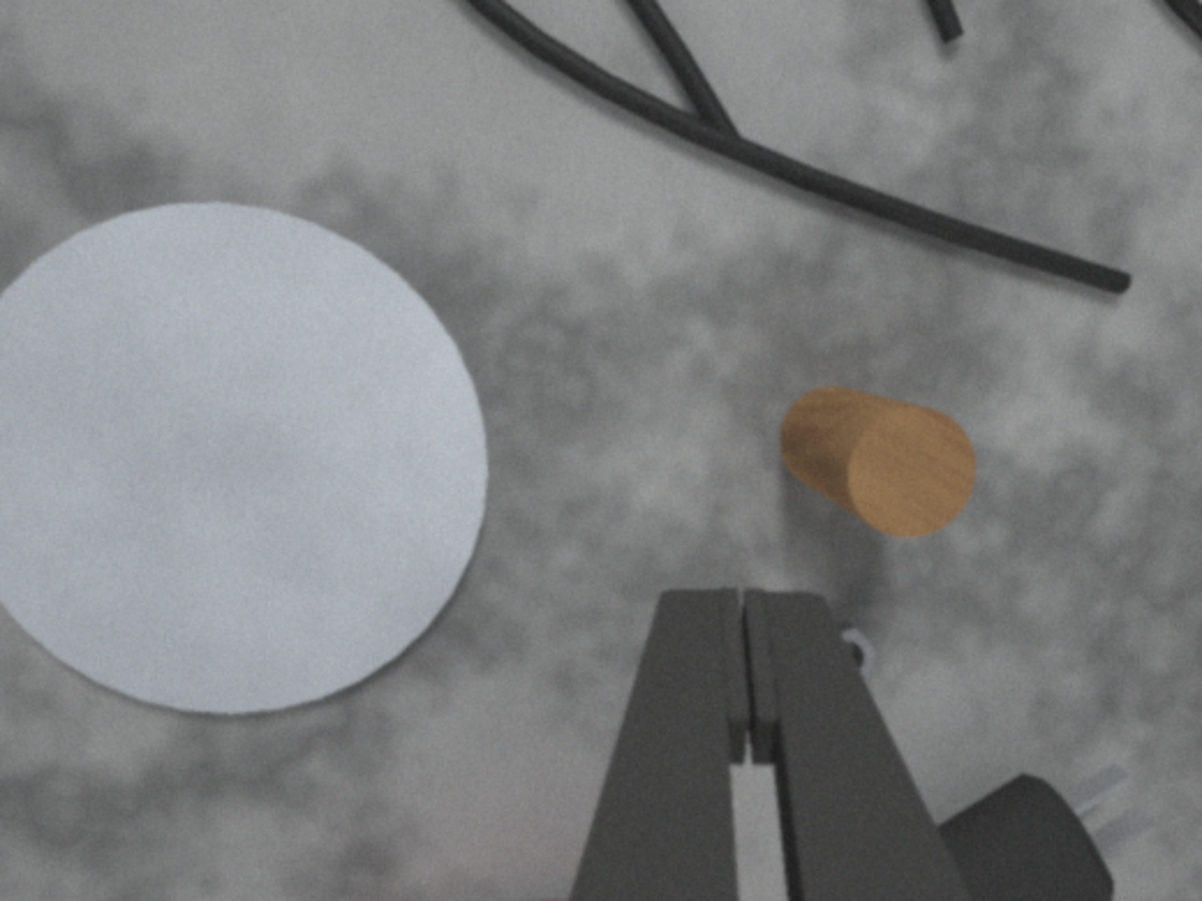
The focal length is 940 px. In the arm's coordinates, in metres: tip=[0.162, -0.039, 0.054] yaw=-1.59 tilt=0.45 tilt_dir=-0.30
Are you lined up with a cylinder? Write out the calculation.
Cylinder: pixel (879, 458)
Going straight down, the gripper lands at: (648, 478)
Offset right in the image ≈ 0.035 m
Offset up in the image ≈ 0.012 m
Image right, in the arm's axes = (cos(yaw), sin(yaw)) = (cos(-1.59), sin(-1.59)) = (-0.019, -1.000)
Image up, in the arm's axes = (-sin(yaw), cos(yaw)) = (1.000, -0.019)
Move = offset right · image right + offset up · image up = 0.035 · (-0.019, -1.000) + 0.012 · (1.000, -0.019) = (0.011, -0.035) m
Target = tip + move = (0.162, -0.039) + (0.011, -0.035) = (0.173, -0.074) m
Length of the move = √(0.011² + (-0.035)²) = 0.037 m
Lined up (within 0.02 m)? 0.037 ≥ 0.02, so no
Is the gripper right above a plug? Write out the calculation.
Plug: pixel (1039, 858)
Going straight down, the gripper lands at: (648, 478)
Offset right in the image ≈ 0.084 m
Offset up in the image ≈ -0.078 m
Image right, in the arm's axes = (cos(yaw), sin(yaw)) = (cos(-1.59), sin(-1.59)) = (-0.019, -1.000)
Image up, in the arm's axes = (-sin(yaw), cos(yaw)) = (1.000, -0.019)
Move = offset right · image right + offset up · image up = 0.084 · (-0.019, -1.000) + (-0.078) · (1.000, -0.019) = (-0.080, -0.083) m
Target = tip + move = (0.162, -0.039) + (-0.080, -0.083) = (0.082, -0.122) m
Length of the move = √((-0.080)² + (-0.083)²) = 0.115 m
Lined up (within 0.02 m)? 0.115 ≥ 0.02, so no
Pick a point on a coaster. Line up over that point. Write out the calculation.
Coaster: pixel (218, 458)
Going straight down, the gripper lands at: (648, 478)
Offset right in the image ≈ -0.088 m
Offset up in the image ≈ 0.004 m
Image right, in the arm's axes = (cos(yaw), sin(yaw)) = (cos(-1.59), sin(-1.59)) = (-0.019, -1.000)
Image up, in the arm's axes = (-sin(yaw), cos(yaw)) = (1.000, -0.019)
Move = offset right · image right + offset up · image up = -0.088 · (-0.019, -1.000) + 0.004 · (1.000, -0.019) = (0.006, 0.088) m
Target = tip + move = (0.162, -0.039) + (0.006, 0.088) = (0.168, 0.049) m
Length of the move = √(0.006² + 0.088²) = 0.088 m
Lined up to begin with (within 0.02 m)? 0.088 ≥ 0.02, so no
